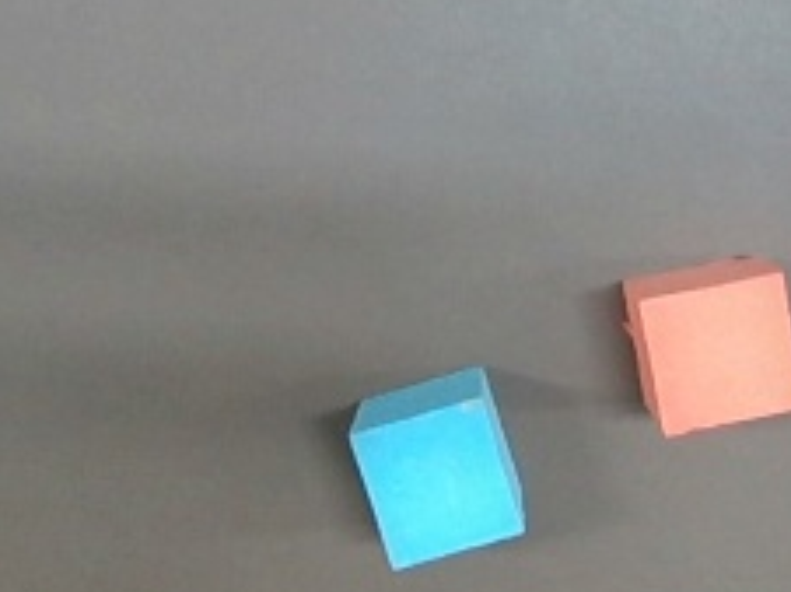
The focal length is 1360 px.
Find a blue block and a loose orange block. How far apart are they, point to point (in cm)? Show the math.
Blue block: at (439, 474), depth ~ 56.5 cm
Loose orange block: at (712, 345), depth ~ 56.1 cm
Offset across the image ~ 12.6 cm
Depth offset = 56.5 - 56.1 = 0.4 cm
Total distance = sqrt(offset across the image**2 + depth offset**2) = sqrt(12.6**2 + 0.4**2) = 12.6 cm
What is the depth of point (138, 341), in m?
0.61
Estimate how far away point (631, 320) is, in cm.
58.4
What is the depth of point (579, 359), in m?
0.62
